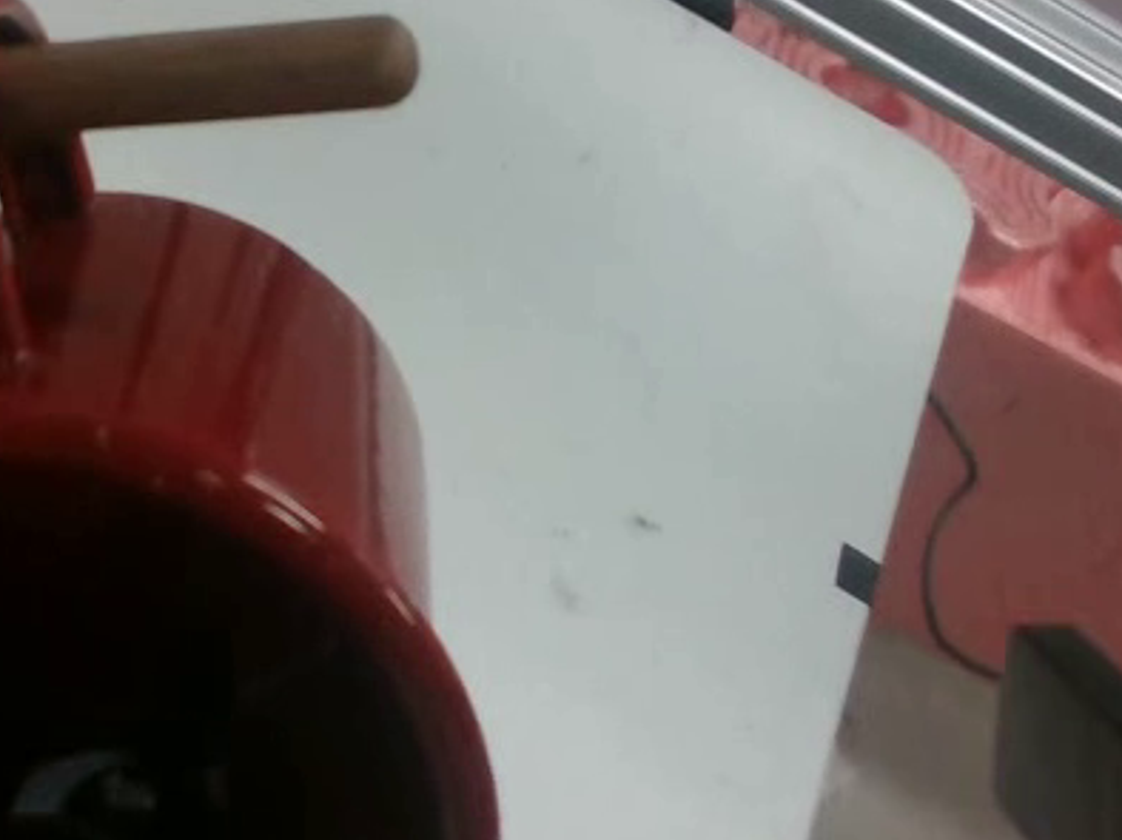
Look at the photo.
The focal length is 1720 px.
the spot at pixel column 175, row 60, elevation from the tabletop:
30.2 centimeters
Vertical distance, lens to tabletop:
41.8 centimeters
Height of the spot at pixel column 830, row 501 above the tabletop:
0.0 centimeters
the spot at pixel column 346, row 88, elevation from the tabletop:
30.9 centimeters
